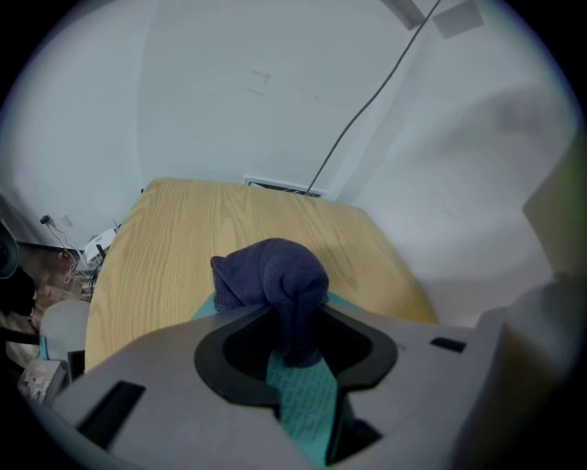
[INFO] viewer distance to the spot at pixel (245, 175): 41.4 cm.
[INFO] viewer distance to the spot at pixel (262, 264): 9.9 cm.
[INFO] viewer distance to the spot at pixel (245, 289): 9.4 cm.
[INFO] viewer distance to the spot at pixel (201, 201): 21.2 cm.
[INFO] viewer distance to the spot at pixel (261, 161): 39.4 cm.
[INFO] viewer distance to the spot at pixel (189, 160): 32.0 cm.
